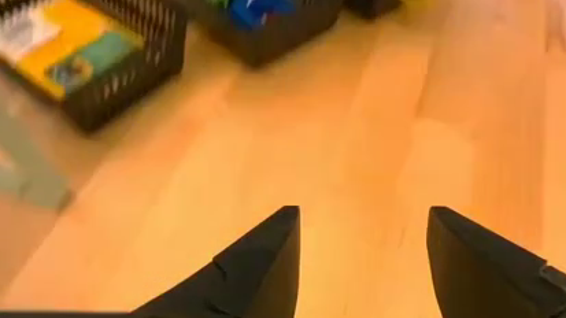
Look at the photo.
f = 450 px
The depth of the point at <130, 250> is 0.27 m.
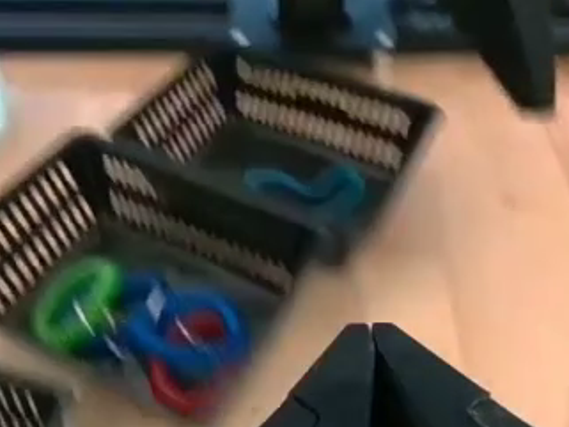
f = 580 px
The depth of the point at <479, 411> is 0.07 m.
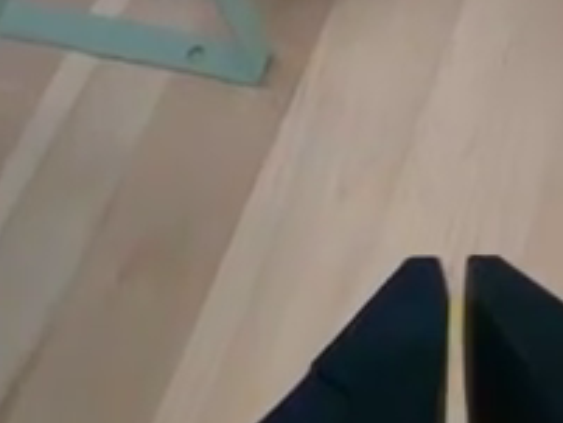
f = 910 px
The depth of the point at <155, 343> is 0.30 m.
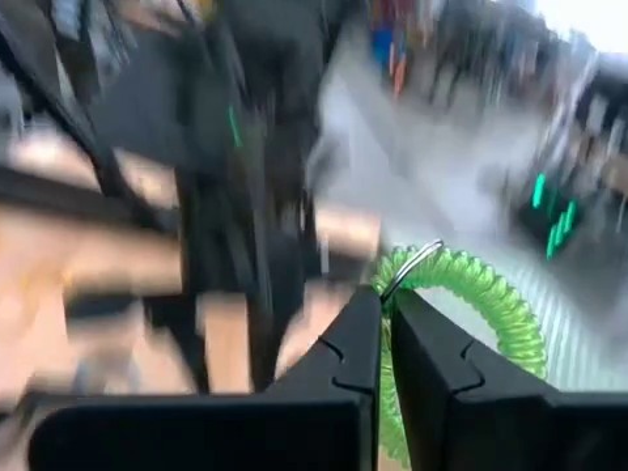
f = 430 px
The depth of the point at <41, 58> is 0.47 m.
